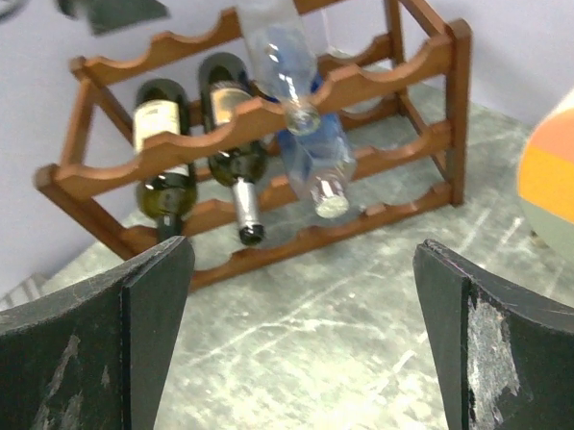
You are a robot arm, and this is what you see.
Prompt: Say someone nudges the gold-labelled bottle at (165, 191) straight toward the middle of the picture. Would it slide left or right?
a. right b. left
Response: a

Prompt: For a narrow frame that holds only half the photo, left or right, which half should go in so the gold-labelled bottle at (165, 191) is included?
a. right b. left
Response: b

